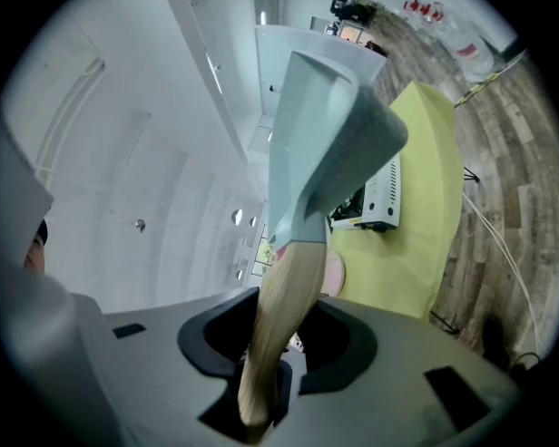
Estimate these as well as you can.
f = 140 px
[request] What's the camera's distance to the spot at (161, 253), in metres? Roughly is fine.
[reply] I'd say 2.88 metres.
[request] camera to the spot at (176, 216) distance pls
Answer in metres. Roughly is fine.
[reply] About 3.22 metres from the camera.
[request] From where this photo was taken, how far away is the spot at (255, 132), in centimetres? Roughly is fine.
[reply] Estimated at 379 centimetres.
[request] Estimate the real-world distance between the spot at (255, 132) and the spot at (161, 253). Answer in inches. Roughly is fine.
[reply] Best guess: 175 inches.
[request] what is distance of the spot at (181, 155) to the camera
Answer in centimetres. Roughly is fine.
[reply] 273 centimetres or so.
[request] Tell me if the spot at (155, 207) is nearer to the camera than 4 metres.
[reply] yes
